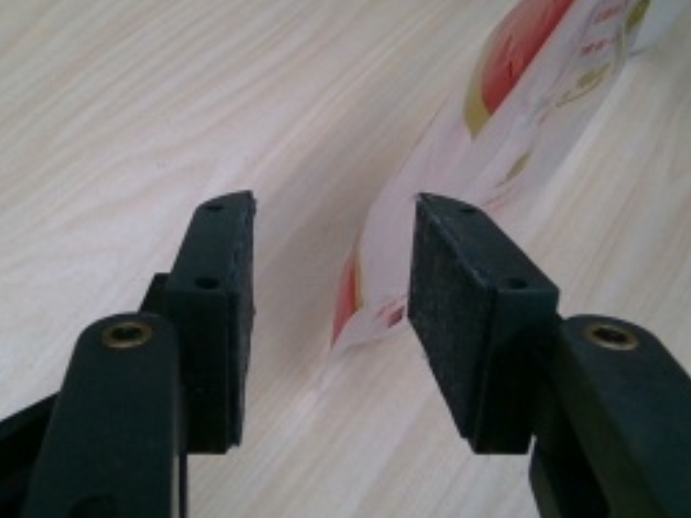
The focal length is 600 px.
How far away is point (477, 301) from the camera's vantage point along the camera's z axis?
0.278 feet

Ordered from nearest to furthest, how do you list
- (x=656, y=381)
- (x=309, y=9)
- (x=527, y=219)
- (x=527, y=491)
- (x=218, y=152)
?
(x=656, y=381) → (x=527, y=491) → (x=218, y=152) → (x=527, y=219) → (x=309, y=9)

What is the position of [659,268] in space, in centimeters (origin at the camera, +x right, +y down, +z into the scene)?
(14.4, 0.4, 28.9)

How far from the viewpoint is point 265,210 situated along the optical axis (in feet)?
0.829

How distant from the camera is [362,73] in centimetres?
30.8

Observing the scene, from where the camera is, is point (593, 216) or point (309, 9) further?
point (309, 9)

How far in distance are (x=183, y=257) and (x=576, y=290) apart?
0.726 feet

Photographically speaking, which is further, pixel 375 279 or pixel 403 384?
pixel 403 384

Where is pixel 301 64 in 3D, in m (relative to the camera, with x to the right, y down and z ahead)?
(-0.023, -0.099, 0.301)

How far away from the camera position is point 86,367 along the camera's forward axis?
0.067 metres

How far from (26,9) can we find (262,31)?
4.61 inches

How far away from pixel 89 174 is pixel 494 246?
0.198 meters

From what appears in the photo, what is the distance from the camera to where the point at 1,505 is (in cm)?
6.2

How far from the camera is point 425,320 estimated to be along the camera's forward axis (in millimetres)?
111

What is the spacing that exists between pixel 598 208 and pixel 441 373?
9.05 inches

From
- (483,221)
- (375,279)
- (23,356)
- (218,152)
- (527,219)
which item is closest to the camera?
(483,221)

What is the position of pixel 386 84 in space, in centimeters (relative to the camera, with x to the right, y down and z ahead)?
(2.1, -9.0, 30.9)

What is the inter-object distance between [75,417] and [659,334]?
0.266m

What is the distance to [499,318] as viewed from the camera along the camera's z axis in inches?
3.24

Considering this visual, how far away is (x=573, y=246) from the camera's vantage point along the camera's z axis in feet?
0.927

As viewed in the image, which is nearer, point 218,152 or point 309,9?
point 218,152

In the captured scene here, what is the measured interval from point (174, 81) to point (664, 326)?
0.247 m

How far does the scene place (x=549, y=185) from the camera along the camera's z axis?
298 mm
